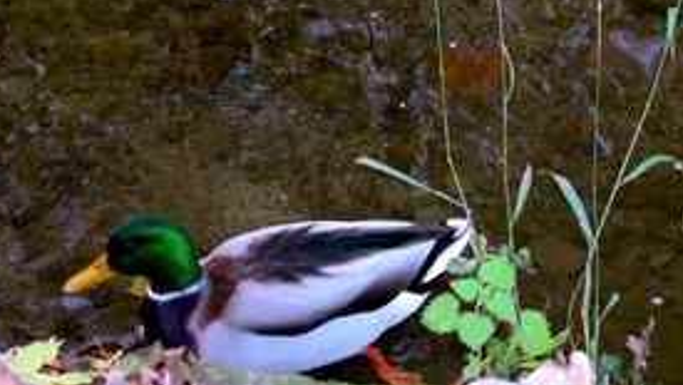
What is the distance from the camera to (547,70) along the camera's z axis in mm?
4392

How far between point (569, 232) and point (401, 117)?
599mm

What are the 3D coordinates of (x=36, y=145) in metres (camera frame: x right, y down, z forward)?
(-0.82, -0.13, 4.33)

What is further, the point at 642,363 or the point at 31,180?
the point at 31,180

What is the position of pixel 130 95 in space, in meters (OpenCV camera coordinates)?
(-0.58, -0.27, 4.44)

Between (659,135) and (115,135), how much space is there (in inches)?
58.3

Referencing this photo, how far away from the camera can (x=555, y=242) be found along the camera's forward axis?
4.05 meters

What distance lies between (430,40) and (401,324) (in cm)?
85

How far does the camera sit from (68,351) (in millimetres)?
3930

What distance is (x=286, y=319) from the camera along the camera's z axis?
3.94m

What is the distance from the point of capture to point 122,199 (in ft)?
14.0

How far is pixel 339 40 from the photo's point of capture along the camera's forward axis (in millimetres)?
4528

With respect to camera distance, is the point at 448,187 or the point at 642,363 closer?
the point at 642,363

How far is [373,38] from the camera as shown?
4518 millimetres

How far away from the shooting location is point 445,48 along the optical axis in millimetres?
4473

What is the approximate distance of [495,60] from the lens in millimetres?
4423

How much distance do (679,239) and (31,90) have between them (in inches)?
72.0

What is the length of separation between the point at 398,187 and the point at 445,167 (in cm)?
14

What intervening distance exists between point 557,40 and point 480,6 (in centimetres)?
26

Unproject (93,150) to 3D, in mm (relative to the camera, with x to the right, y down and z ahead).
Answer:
(-667, -116, 4325)

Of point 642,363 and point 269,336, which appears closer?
point 642,363
